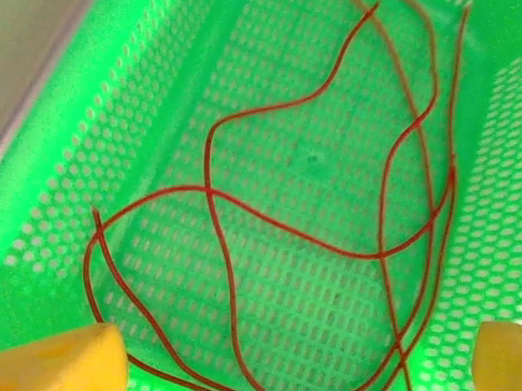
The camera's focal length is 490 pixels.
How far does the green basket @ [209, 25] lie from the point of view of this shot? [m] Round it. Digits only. 0.32
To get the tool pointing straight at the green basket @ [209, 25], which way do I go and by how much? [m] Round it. left by 0.06, up by 0.02
